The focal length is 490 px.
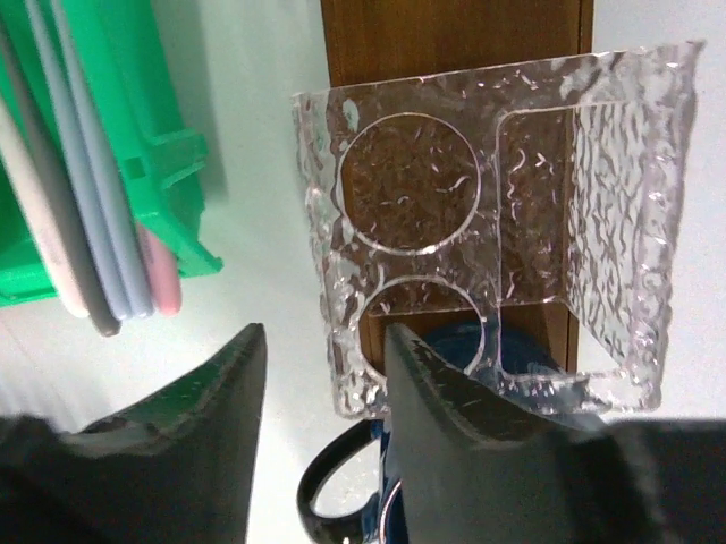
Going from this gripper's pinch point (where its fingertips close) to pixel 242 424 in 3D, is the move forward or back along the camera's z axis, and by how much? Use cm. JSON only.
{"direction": "back", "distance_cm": 5.0}

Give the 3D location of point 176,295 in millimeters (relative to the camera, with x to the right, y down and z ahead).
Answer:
(-77, 10, 195)

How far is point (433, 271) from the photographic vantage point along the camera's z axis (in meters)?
0.14

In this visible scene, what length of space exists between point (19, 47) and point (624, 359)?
0.26 metres

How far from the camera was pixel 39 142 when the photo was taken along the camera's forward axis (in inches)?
7.52

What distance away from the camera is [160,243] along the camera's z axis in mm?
188

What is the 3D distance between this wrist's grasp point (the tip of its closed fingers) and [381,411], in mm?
33

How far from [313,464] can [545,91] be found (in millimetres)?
163

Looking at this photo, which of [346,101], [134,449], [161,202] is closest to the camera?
[134,449]

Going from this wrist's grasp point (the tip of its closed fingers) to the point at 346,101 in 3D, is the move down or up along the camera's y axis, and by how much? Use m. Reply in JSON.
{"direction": "up", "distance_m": 0.061}

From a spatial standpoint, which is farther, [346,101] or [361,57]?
[361,57]

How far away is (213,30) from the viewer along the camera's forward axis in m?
0.21

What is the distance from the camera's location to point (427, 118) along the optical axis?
0.406 ft

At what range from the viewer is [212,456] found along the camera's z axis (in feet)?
0.25

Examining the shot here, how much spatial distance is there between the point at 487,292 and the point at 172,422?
0.306ft

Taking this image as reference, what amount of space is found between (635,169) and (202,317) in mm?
212

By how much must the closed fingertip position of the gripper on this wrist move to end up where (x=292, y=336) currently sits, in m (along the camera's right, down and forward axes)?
(-0.027, 0.017, 0.115)

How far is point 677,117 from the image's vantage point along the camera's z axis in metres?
0.12

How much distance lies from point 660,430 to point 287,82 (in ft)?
0.71

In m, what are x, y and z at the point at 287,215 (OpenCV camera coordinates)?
(-0.038, -0.028, 0.241)

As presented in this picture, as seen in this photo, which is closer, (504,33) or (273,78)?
(504,33)

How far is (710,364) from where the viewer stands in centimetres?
26.4

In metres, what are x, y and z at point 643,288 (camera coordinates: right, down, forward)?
(0.075, 0.004, 0.137)

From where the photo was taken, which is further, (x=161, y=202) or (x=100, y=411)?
(x=100, y=411)

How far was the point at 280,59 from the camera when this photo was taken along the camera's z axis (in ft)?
0.71

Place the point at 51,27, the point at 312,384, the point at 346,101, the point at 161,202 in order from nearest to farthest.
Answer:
the point at 346,101 < the point at 161,202 < the point at 51,27 < the point at 312,384

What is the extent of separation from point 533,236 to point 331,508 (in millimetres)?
211
